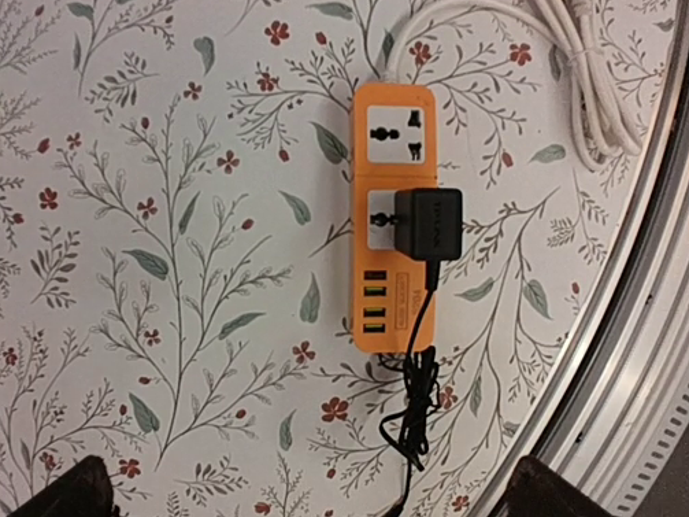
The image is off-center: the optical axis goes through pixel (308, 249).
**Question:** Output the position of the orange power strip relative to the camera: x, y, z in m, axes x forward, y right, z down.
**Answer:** (0.260, 0.049, -0.077)

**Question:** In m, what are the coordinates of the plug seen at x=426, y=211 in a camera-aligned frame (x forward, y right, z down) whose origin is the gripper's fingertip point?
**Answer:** (0.122, 0.055, -0.070)

